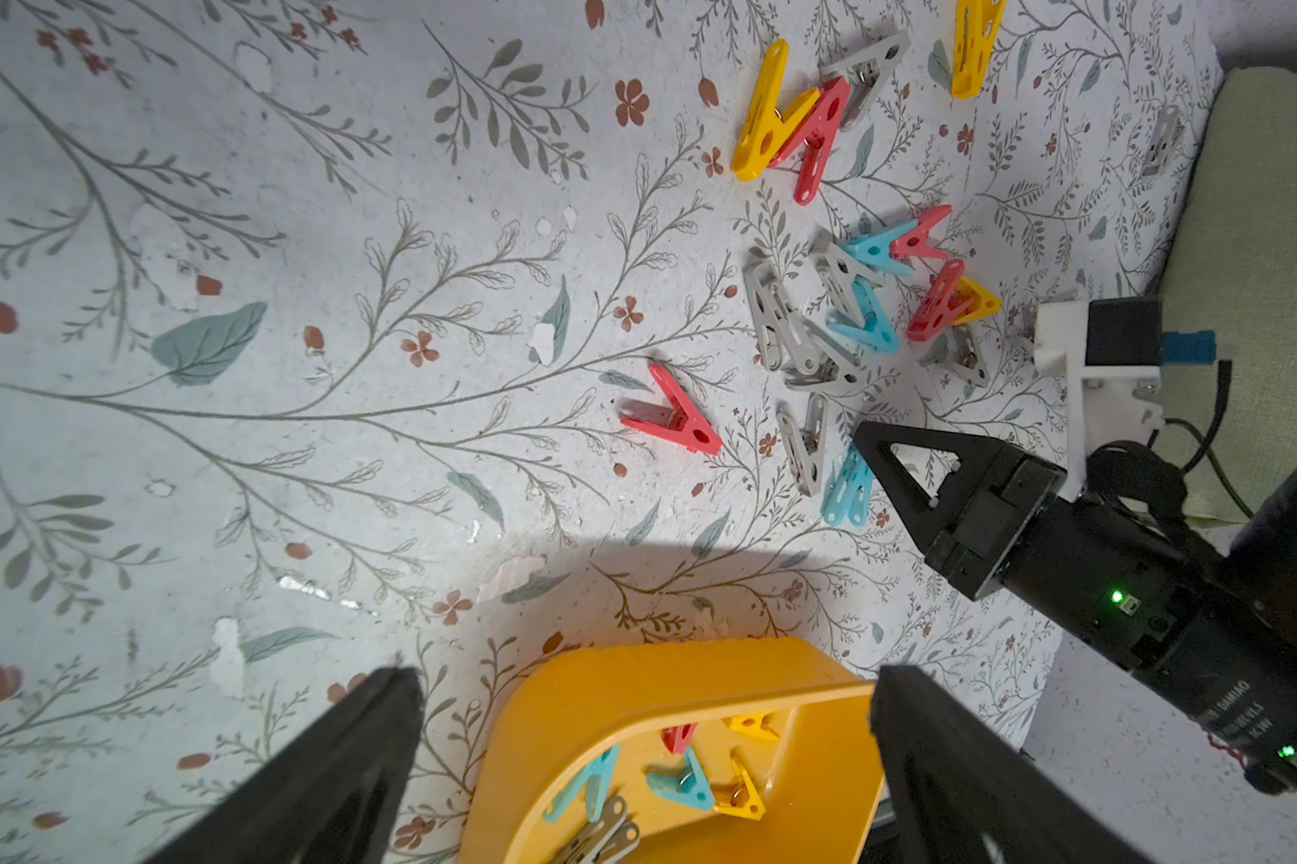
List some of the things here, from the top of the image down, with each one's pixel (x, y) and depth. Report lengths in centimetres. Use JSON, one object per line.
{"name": "gray clothespin", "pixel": [867, 69], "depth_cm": 25.5}
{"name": "red clothespin", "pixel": [819, 130], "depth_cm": 24.3}
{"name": "yellow clothespin", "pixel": [766, 130], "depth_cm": 22.7}
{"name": "red clothespin", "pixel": [914, 243], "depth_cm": 29.8}
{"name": "blue clothespin", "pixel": [873, 251], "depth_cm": 28.4}
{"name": "red clothespin", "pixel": [943, 303], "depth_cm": 32.3}
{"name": "yellow clothespin", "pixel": [985, 304], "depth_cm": 34.9}
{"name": "blue clothespin", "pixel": [877, 332], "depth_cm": 29.7}
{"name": "red clothespin", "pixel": [684, 425], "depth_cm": 24.1}
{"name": "gray clothespin", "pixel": [805, 448], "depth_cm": 28.9}
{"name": "yellow clothespin", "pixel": [757, 725], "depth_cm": 31.3}
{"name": "blue clothespin", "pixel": [595, 779], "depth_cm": 25.7}
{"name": "blue clothespin", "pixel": [692, 788], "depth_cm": 29.3}
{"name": "yellow clothespin", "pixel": [741, 798], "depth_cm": 32.8}

